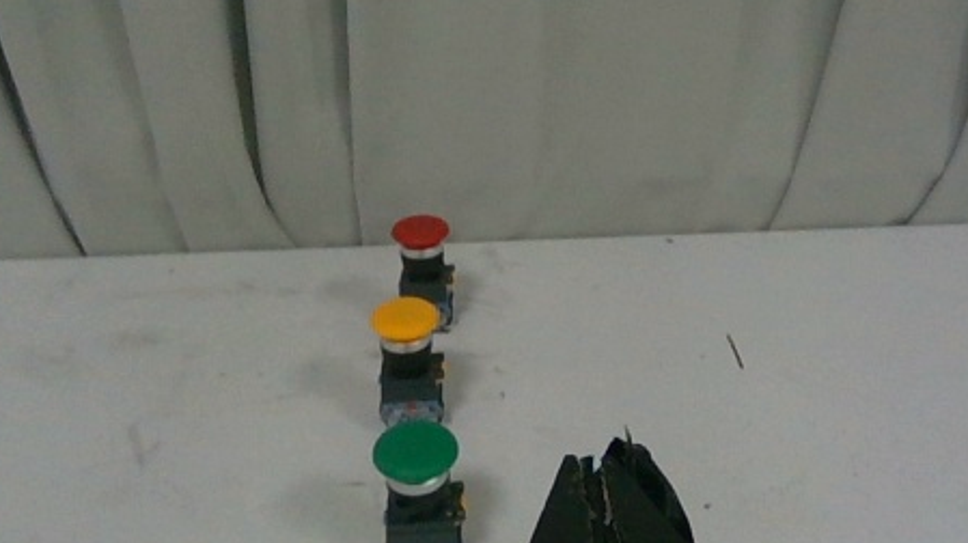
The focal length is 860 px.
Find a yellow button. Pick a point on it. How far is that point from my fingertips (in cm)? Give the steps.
Where the fingertips would meet: pixel (555, 472), depth ~ 10.0 cm
Yellow button: pixel (402, 322), depth ~ 47.2 cm
Forward = object depth - fingertip depth = 47.2 - 10.0 = 37.2 cm
Right of the fingertips ~ -5.5 cm
Down from the fingertips ~ 0.1 cm
Distance = sqrt(forward**2 + right**2 + down**2) = sqrt(37.2**2 + (-5.5)**2 + 0.1**2) = 37.6 cm
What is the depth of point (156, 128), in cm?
61.8
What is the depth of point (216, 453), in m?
0.497
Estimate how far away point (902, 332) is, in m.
0.583
